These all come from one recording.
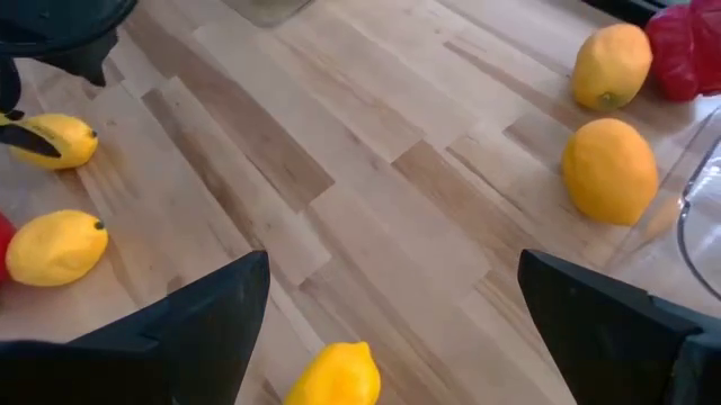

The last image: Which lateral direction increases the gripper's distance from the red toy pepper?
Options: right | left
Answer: left
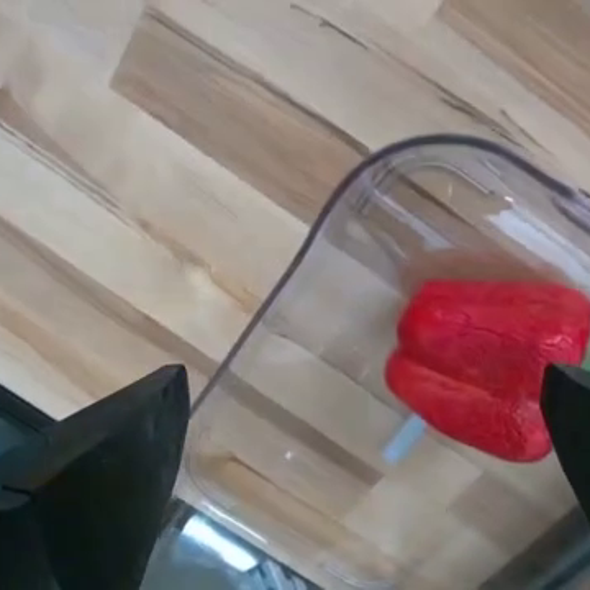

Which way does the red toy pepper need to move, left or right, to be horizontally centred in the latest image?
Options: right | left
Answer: left
